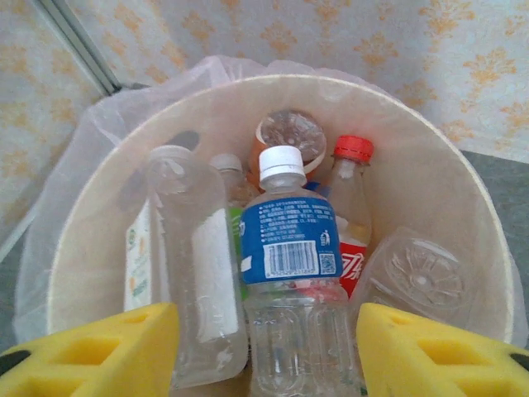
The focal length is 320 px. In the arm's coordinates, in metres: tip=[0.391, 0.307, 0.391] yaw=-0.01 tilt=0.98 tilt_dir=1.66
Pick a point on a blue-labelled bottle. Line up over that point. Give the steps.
Blue-labelled bottle: at (291, 266)
Where the gripper would land: (293, 346)
Gap right in the image: about 0.002 m
Gap up in the image: about 0.039 m
Image right, in the arm's axes = (cos(yaw), sin(yaw)) = (cos(-0.01), sin(-0.01)) = (1.000, -0.010)
Image up, in the arm's axes = (-sin(yaw), cos(yaw)) = (0.010, 1.000)
Move = gap right * image right + gap up * image up = 0.002 * (1.000, -0.010) + 0.039 * (0.010, 1.000) = (0.002, 0.039) m
New position = tip + move = (0.391, 0.307) + (0.002, 0.039) = (0.393, 0.346) m
Distance to move = sqrt(0.002^2 + 0.039^2) = 0.039 m
Lined up already (within 0.02 m)? 0.039 >= 0.02, so no
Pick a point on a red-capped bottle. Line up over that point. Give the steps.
Red-capped bottle: at (342, 189)
Where the gripper would land: (293, 346)
Gap right in the image: about 0.040 m
Gap up in the image: about 0.115 m
Image right, in the arm's axes = (cos(yaw), sin(yaw)) = (cos(-0.01), sin(-0.01)) = (1.000, -0.010)
Image up, in the arm's axes = (-sin(yaw), cos(yaw)) = (0.010, 1.000)
Move = gap right * image right + gap up * image up = 0.040 * (1.000, -0.010) + 0.115 * (0.010, 1.000) = (0.041, 0.115) m
New position = tip + move = (0.391, 0.307) + (0.041, 0.115) = (0.432, 0.422) m
Distance to move = sqrt(0.041^2 + 0.115^2) = 0.122 m
Lined up already (within 0.02 m)? 0.122 >= 0.02, so no
